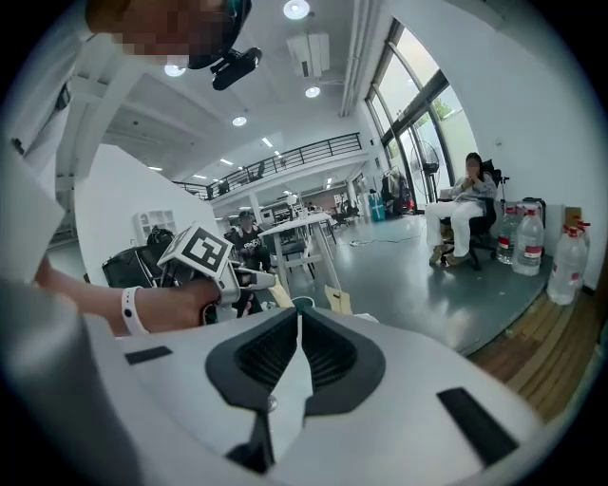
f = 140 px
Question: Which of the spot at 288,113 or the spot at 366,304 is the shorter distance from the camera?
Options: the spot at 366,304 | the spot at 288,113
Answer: the spot at 366,304

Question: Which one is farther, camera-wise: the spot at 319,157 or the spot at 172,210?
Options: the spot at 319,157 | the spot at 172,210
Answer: the spot at 319,157

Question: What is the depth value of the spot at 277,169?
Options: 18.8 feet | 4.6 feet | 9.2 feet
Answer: 18.8 feet

